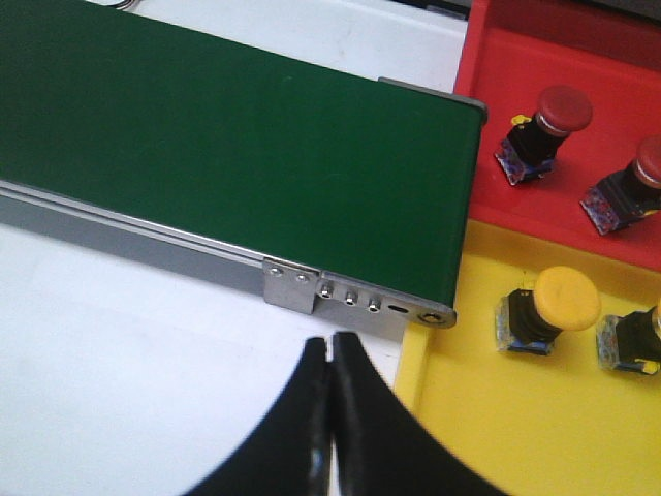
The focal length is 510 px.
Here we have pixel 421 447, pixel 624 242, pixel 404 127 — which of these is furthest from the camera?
pixel 624 242

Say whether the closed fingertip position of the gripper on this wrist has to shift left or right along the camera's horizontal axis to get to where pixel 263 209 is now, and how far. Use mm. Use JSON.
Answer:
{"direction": "left", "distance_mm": 40}

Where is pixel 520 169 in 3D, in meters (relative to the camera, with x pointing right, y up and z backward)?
(0.148, 0.051, -0.392)

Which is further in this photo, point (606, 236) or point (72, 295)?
point (606, 236)

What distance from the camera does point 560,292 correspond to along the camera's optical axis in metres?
0.286

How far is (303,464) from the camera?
0.219 feet

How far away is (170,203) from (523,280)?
0.814 ft

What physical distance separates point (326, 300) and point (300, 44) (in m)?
0.242

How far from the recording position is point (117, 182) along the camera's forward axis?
299 mm

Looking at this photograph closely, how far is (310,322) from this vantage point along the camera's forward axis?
34.4 centimetres

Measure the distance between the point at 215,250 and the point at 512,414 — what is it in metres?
0.212

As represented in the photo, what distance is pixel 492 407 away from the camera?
325 millimetres

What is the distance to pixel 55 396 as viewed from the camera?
1.013 ft

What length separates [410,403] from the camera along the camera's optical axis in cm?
29.5

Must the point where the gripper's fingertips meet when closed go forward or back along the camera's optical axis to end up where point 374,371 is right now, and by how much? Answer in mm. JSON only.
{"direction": "back", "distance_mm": 22}

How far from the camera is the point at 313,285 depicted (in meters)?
0.295

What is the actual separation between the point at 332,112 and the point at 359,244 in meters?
0.098

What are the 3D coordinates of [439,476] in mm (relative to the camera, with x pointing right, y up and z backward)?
(14, -30, -63)

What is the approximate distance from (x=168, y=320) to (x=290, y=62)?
0.635ft

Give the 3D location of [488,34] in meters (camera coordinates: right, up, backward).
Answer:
(0.151, 0.189, -0.480)

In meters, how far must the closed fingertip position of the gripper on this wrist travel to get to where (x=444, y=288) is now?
0.182

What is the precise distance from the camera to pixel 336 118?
0.336 meters

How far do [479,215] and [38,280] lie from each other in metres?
0.301

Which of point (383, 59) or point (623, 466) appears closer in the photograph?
point (623, 466)

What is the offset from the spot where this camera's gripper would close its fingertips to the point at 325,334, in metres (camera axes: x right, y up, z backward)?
(-0.004, -0.034, -0.225)

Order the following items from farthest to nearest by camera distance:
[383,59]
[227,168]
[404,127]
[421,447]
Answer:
[383,59] → [404,127] → [227,168] → [421,447]
